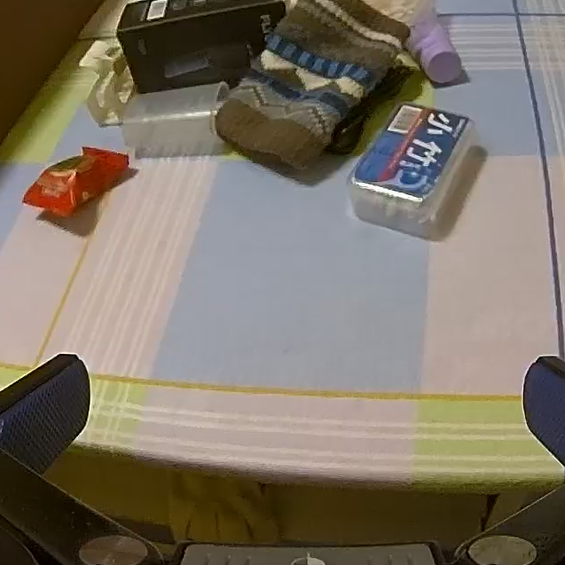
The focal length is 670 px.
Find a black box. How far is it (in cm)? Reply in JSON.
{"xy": [187, 38], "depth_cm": 47.2}
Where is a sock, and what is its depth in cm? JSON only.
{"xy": [331, 46], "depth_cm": 46.7}
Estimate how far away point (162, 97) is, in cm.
48.6
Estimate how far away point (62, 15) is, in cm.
58.5
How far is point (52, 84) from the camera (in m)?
0.571
